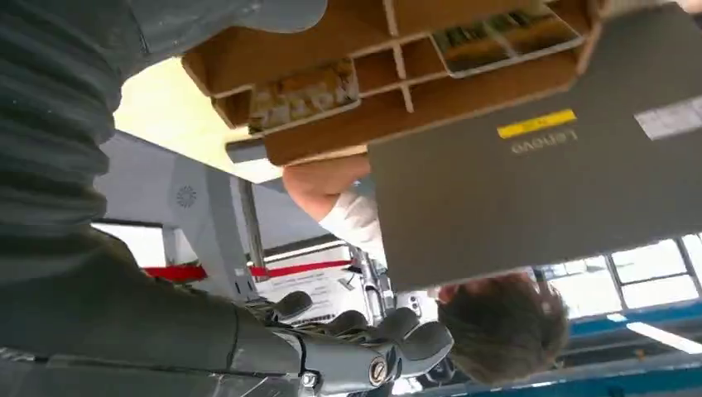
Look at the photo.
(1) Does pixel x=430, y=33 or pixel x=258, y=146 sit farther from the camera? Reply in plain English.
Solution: I'd go with pixel x=258, y=146.
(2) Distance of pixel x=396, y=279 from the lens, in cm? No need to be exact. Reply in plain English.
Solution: Pixel x=396, y=279 sits about 31 centimetres away.
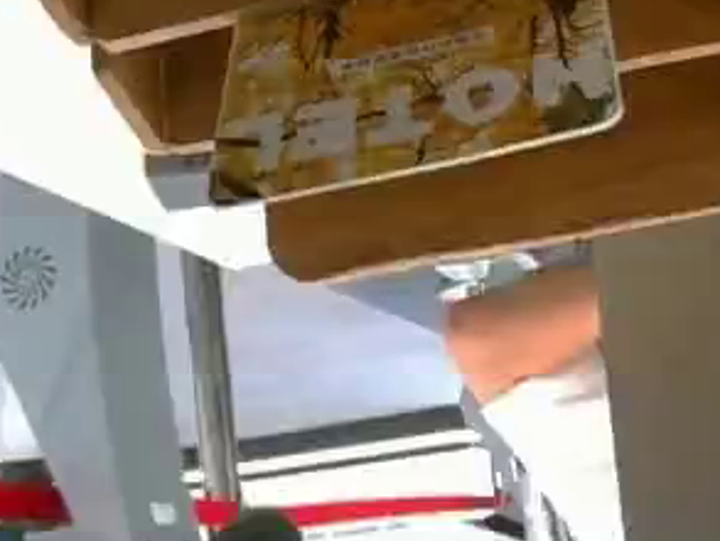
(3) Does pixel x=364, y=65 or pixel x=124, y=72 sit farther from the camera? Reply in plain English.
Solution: I'd go with pixel x=124, y=72.
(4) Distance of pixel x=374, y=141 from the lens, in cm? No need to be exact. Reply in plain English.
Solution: Pixel x=374, y=141 sits about 13 centimetres away.
